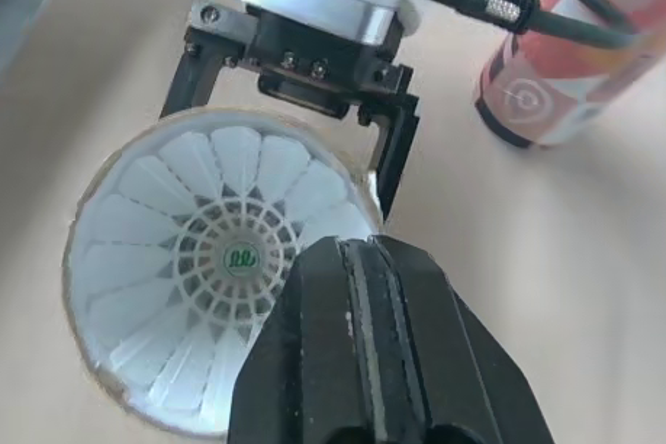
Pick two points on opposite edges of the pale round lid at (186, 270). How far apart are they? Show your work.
True size ≈ 7.0 cm
Opposite edges: (102, 383), (297, 124)
Size in the image = √((297 - 102)² + (383 - 124)²) = 324 px
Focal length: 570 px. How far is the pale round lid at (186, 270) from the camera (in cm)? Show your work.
Distance from the camera = focal length · true size / size in the image = 570 · 7.0 / 324 = 12.3 cm
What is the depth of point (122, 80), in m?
0.28
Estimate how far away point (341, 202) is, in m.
0.13
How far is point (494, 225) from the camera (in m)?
0.29
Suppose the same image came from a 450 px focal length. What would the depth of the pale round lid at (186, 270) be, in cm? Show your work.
Distance from the camera = focal length · true size / size in the image = 450 · 7.0 / 324 = 9.7 cm
